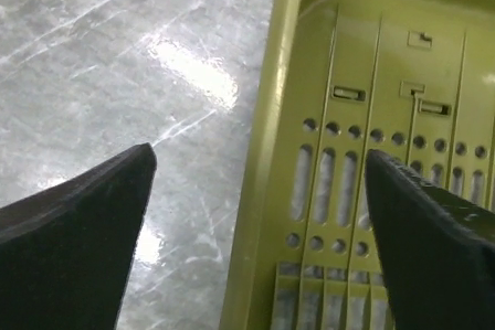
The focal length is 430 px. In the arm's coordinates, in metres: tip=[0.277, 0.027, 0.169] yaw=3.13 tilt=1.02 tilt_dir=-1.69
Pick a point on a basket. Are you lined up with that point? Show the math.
Basket: at (449, 33)
Spot straight below the gripper: (227, 159)
Error right in the image ≈ 0.156 m
Error up in the image ≈ 0.094 m
Image right, in the arm's axes = (cos(yaw), sin(yaw)) = (cos(3.13), sin(3.13)) = (-1.000, 0.012)
Image up, in the arm's axes = (-sin(yaw), cos(yaw)) = (-0.012, -1.000)
Move = error right × image right + error up × image up = 0.156 × (-1.000, 0.012) + 0.094 × (-0.012, -1.000) = (-0.157, -0.092) m
New position = tip + move = (0.277, 0.027) + (-0.157, -0.092) = (0.120, -0.065) m
Length of the move = √((-0.157)² + (-0.092)²) = 0.182 m
Lined up (within 0.02 m)? 0.182 ≥ 0.02, so no
